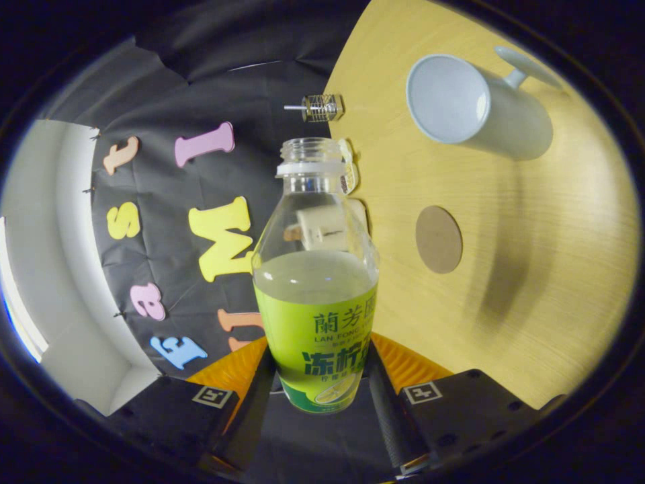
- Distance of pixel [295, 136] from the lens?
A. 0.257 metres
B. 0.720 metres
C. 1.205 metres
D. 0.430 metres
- B
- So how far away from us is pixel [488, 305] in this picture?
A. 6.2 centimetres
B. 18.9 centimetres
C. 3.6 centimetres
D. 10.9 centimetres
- B
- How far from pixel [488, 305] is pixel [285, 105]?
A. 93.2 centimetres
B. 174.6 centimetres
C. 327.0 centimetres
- A
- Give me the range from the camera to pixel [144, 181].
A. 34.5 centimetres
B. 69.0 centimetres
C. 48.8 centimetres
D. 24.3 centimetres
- B
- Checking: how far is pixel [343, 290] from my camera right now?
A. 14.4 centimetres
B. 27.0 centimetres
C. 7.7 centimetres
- C
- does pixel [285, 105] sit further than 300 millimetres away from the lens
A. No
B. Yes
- B
